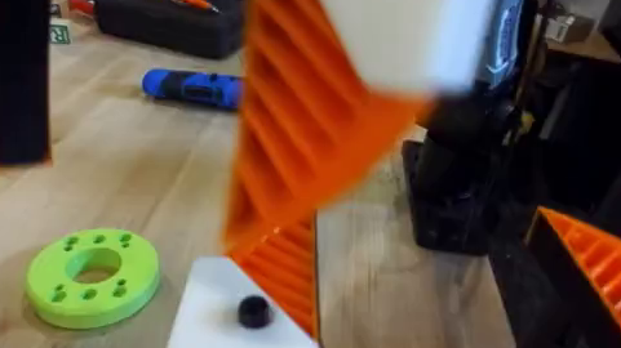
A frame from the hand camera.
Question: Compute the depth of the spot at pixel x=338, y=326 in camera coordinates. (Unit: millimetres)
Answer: 345 millimetres

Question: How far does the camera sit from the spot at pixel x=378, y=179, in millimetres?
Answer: 530 millimetres

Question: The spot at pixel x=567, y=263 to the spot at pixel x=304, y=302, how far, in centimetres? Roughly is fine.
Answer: 6 centimetres

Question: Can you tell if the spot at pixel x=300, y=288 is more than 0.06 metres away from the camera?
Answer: Yes

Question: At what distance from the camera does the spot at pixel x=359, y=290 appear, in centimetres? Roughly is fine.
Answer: 38 centimetres

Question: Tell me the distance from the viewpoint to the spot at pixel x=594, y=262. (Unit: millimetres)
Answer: 82 millimetres

